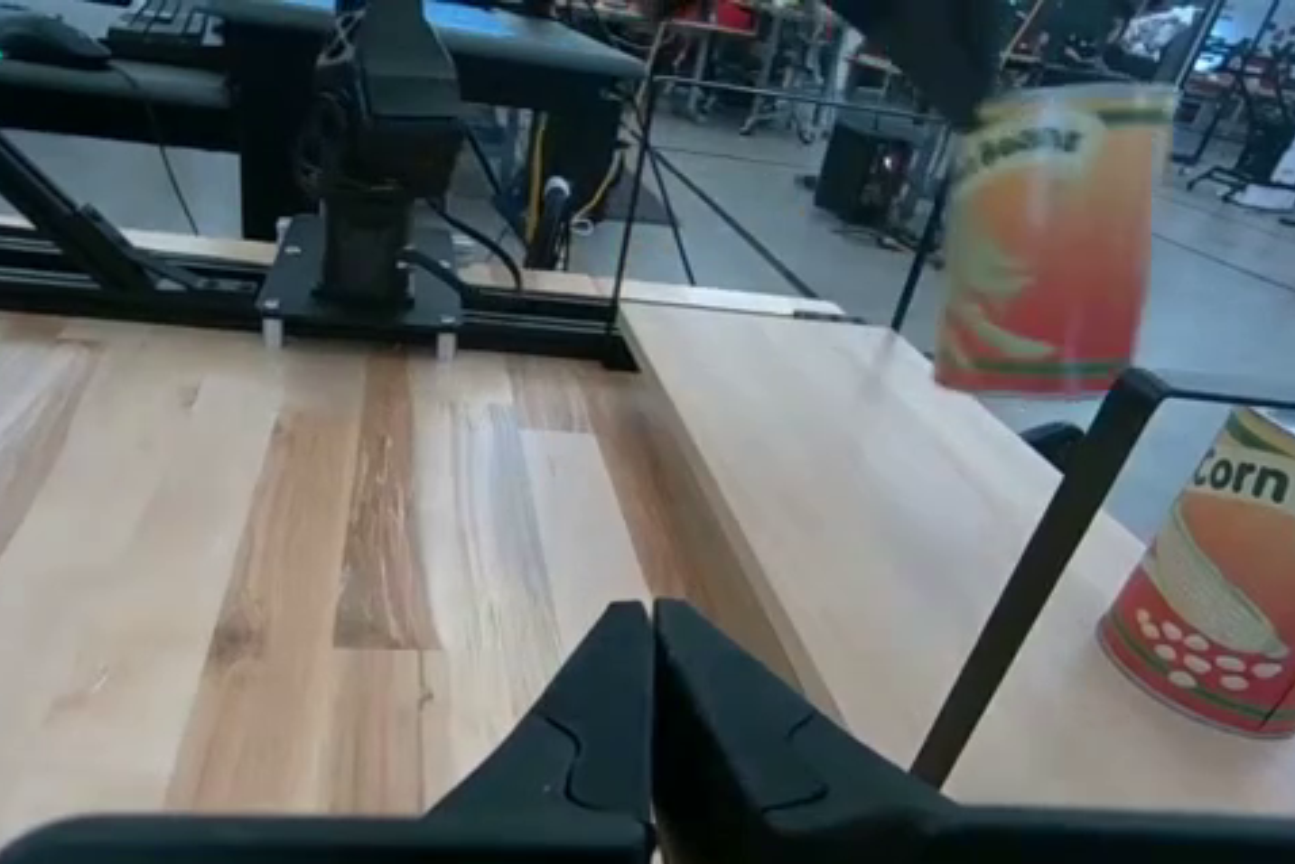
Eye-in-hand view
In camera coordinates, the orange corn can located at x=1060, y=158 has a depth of 28.4cm.
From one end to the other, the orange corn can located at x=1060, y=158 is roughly 9.9cm.
